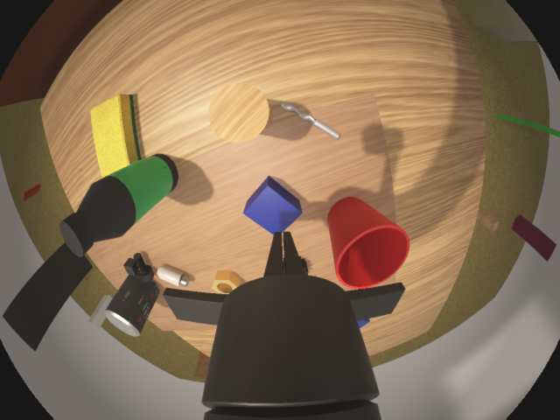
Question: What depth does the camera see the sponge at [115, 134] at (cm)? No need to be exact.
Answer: 15

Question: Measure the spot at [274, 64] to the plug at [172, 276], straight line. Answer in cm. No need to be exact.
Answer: 32

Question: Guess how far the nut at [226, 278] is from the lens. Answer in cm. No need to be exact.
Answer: 26

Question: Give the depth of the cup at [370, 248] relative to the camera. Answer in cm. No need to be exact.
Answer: 21

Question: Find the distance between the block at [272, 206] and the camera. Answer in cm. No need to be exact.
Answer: 19

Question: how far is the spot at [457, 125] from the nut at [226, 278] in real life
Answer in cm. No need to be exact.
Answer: 41

